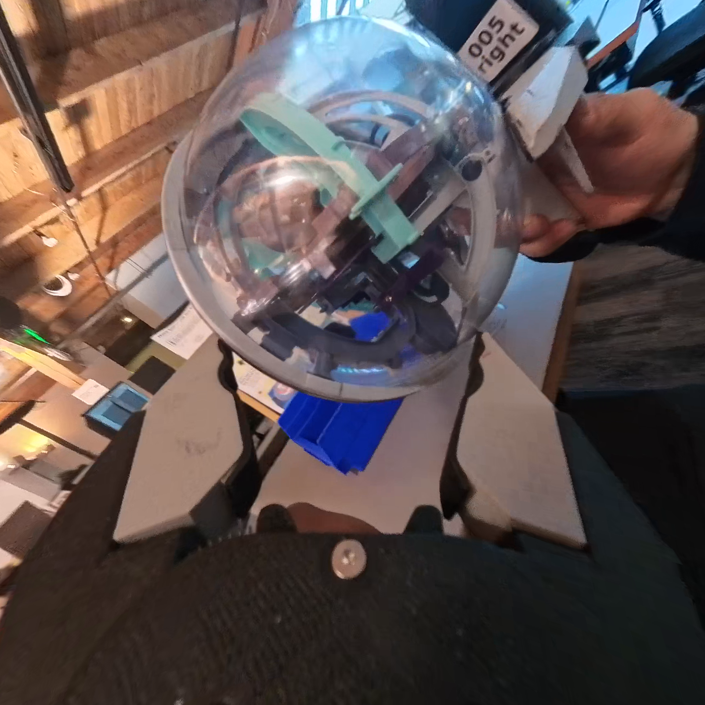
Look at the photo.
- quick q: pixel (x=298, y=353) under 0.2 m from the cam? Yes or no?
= Yes.
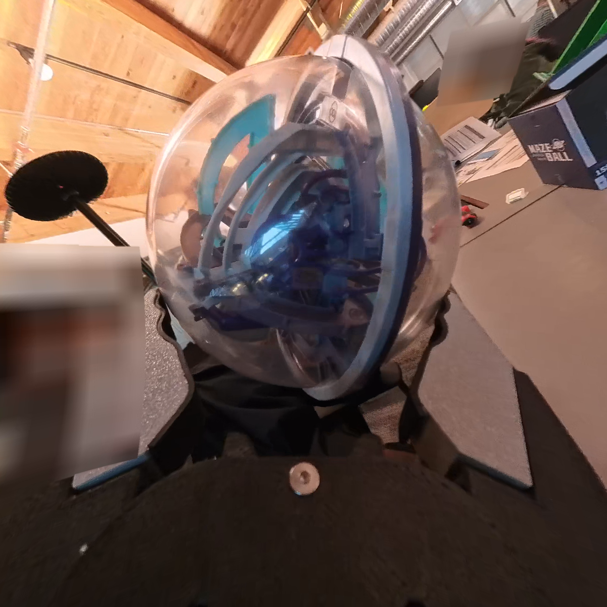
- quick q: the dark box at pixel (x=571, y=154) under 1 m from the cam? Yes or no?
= Yes.
